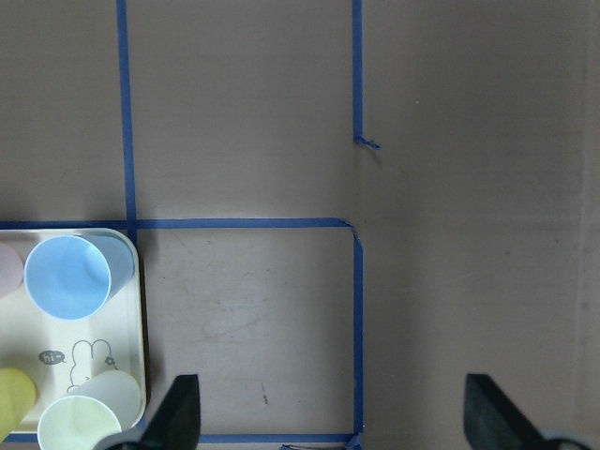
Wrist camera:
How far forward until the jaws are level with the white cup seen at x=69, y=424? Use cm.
about 25.2 cm
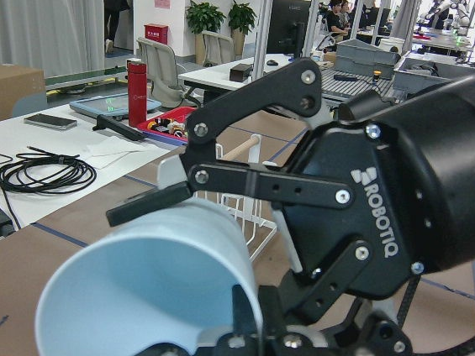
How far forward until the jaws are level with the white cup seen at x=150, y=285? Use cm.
about 3.1 cm
